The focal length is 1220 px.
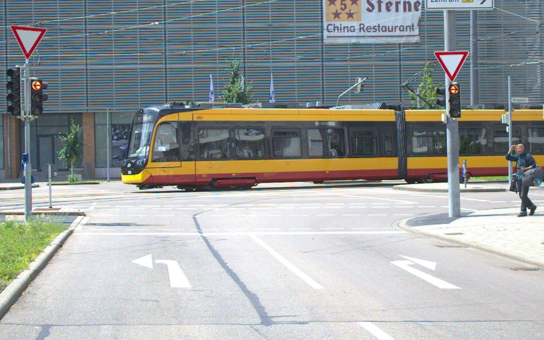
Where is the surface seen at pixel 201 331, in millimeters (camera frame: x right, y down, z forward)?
(-630, 1436, 10849)

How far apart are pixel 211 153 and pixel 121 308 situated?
36.2 m

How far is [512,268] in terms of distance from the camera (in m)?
17.3

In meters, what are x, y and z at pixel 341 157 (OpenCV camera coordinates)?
(2.97, -0.55, 51.95)

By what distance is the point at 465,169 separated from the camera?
55.0 metres

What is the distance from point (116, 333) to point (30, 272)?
474cm

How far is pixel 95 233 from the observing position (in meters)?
23.8

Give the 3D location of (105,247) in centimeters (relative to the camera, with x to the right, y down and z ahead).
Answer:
(-276, 128, 2016)

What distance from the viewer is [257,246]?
68.0 feet

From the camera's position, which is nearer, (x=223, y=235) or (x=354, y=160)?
(x=223, y=235)

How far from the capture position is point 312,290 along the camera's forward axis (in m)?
14.3

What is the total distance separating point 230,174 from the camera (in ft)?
161

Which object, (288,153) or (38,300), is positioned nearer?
(38,300)

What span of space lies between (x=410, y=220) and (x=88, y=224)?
25.4ft

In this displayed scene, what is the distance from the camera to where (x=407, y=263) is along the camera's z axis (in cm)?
1801

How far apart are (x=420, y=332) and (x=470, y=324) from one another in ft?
2.51

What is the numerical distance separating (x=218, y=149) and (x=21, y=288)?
3577 centimetres

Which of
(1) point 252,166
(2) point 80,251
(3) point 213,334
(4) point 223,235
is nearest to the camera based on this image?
(3) point 213,334

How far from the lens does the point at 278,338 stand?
1059 cm

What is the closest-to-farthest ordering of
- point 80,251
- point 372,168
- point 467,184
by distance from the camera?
point 80,251
point 467,184
point 372,168

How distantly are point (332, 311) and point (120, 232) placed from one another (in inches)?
477

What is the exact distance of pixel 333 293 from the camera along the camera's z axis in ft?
46.1

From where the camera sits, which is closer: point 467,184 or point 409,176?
point 467,184
